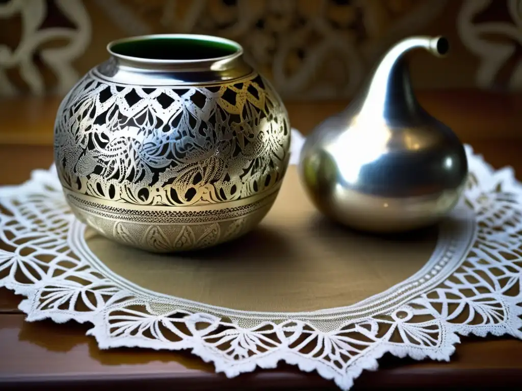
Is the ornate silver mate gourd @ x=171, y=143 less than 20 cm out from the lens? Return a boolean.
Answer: False
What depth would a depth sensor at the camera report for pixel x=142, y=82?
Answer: 46.4 cm
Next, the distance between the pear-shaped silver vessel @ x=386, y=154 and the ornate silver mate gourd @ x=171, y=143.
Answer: 12.1 cm
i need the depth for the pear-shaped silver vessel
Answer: 50.0 cm
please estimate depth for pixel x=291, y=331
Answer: 44.0 cm
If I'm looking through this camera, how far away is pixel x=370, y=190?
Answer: 50.1 cm
